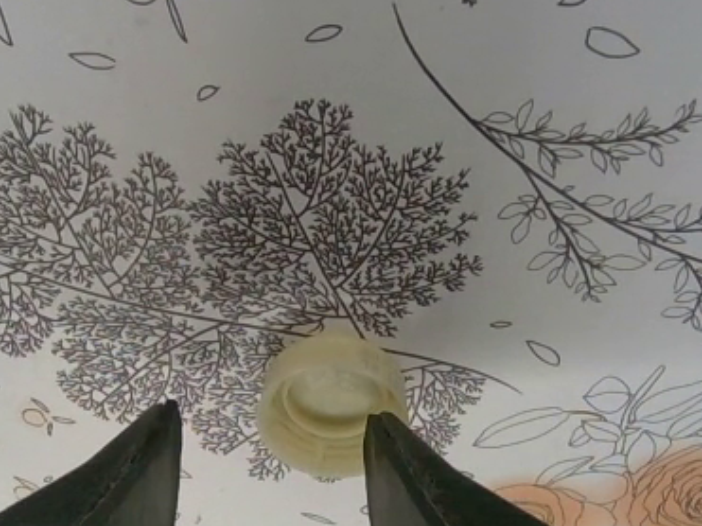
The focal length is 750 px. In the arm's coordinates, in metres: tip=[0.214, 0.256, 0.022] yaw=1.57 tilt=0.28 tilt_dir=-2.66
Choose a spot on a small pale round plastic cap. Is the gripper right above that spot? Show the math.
Small pale round plastic cap: at (328, 383)
Going straight down, the gripper lands at: (277, 396)
Offset right in the picture: about 0.011 m
Offset up in the picture: about 0.005 m
Picture right, in the arm's axes = (cos(yaw), sin(yaw)) = (cos(1.57), sin(1.57)) = (0.001, 1.000)
Picture up, in the arm's axes = (-sin(yaw), cos(yaw)) = (-1.000, 0.001)
Move = offset right * picture right + offset up * picture up = 0.011 * (0.001, 1.000) + 0.005 * (-1.000, 0.001) = (-0.005, 0.011) m
Goal = tip + move = (0.214, 0.256) + (-0.005, 0.011) = (0.209, 0.267) m
Distance to move = sqrt((-0.005)^2 + 0.011^2) = 0.012 m
Lined up (within 0.02 m)? 0.012 < 0.02, so yes
